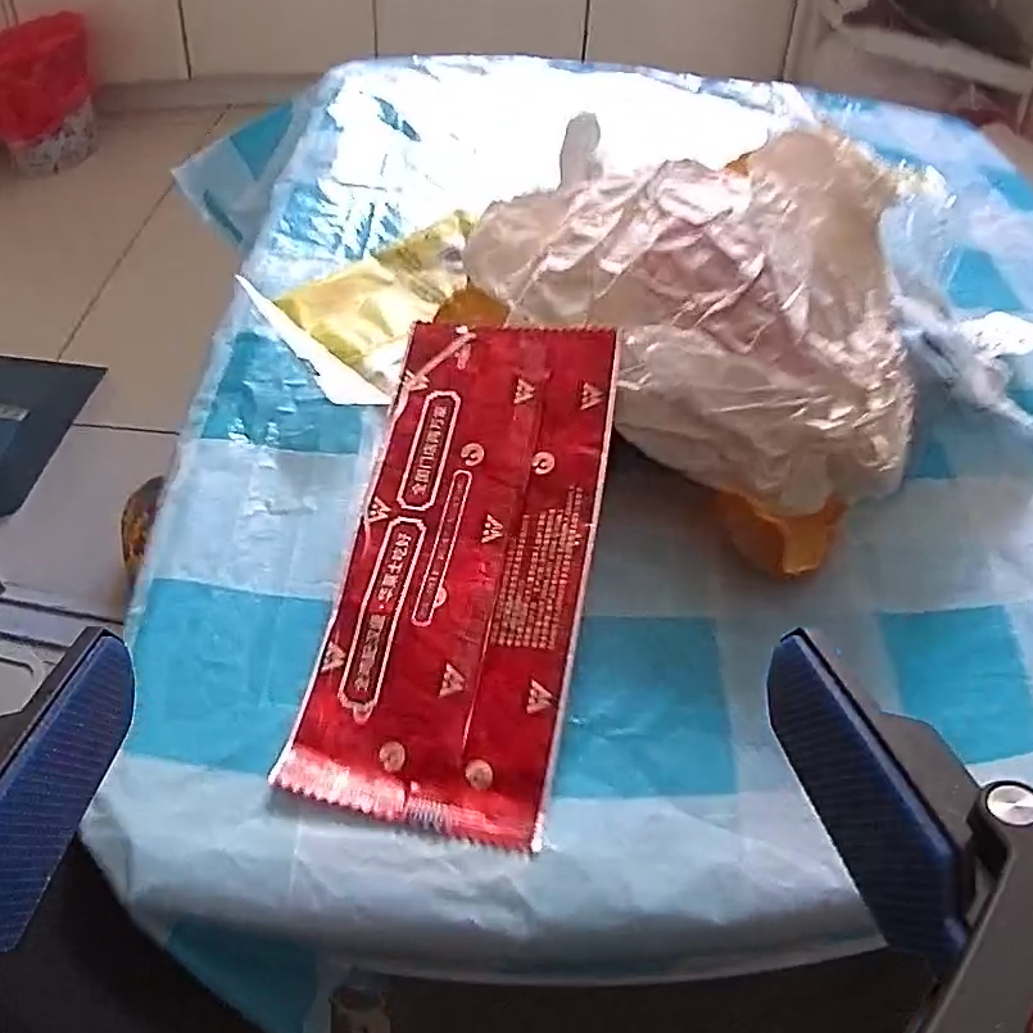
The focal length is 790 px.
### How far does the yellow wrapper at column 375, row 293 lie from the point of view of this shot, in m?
About 0.321 m from the camera.

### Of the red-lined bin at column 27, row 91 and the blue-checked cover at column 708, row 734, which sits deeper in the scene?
Looks like the red-lined bin.

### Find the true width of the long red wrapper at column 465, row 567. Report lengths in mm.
Approximately 65 mm.

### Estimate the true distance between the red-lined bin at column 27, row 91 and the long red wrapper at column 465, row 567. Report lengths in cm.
roughly 132.1 cm

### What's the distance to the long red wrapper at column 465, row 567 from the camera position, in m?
It's about 0.212 m away.

